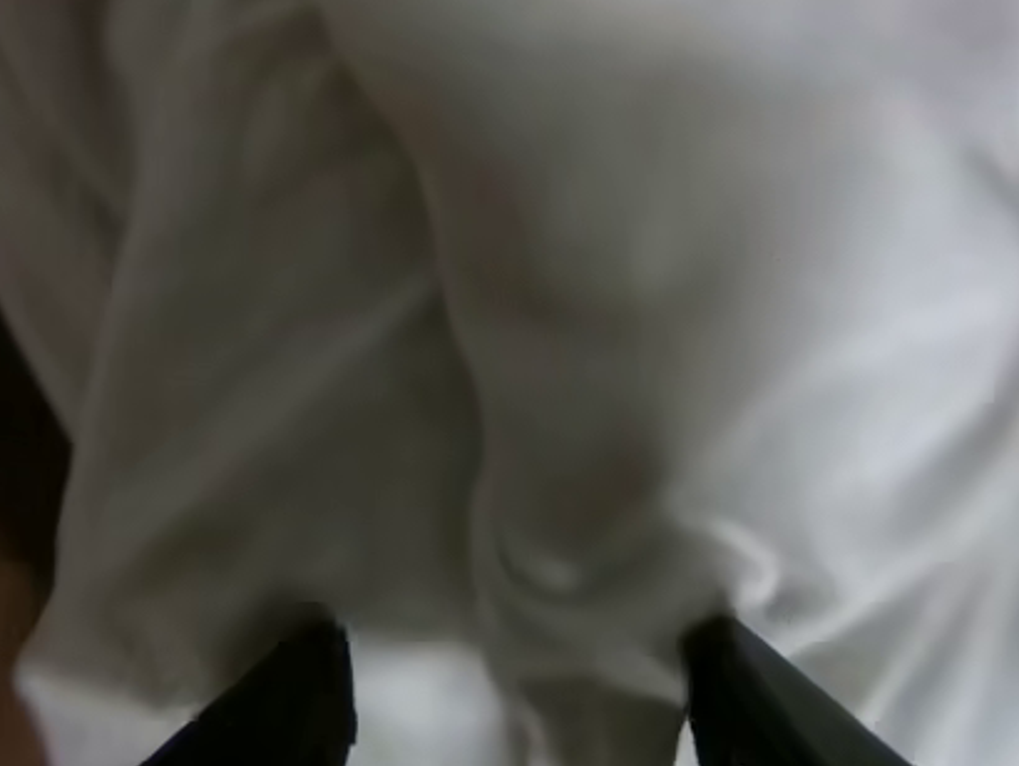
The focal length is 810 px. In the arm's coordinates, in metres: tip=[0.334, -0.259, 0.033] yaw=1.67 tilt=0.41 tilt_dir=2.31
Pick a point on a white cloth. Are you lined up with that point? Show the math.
White cloth: at (717, 299)
Going straight down, the gripper lands at: (476, 597)
Gap right in the picture ≈ 0.038 m
Gap up in the picture ≈ 0.039 m
Picture right, in the arm's axes = (cos(yaw), sin(yaw)) = (cos(1.67), sin(1.67)) = (-0.099, 0.995)
Picture up, in the arm's axes = (-sin(yaw), cos(yaw)) = (-0.995, -0.099)
Move = gap right × picture right + gap up × picture up = 0.038 × (-0.099, 0.995) + 0.039 × (-0.995, -0.099) = (-0.043, 0.034) m
Goal = tip + move = (0.334, -0.259) + (-0.043, 0.034) = (0.291, -0.225) m
Length of the move = √((-0.043)² + 0.034²) = 0.055 m
Lined up (within 0.02 m)? 0.055 ≥ 0.02, so no
